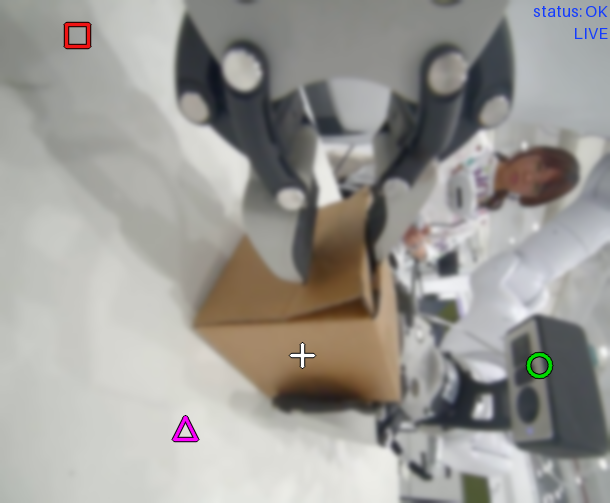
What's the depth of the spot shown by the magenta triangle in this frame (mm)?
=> 110 millimetres
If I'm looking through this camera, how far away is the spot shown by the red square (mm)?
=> 98 millimetres
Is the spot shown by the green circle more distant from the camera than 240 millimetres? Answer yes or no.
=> No
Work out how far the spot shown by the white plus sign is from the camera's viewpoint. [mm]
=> 121 millimetres
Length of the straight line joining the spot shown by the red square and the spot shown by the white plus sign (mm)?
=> 153 millimetres
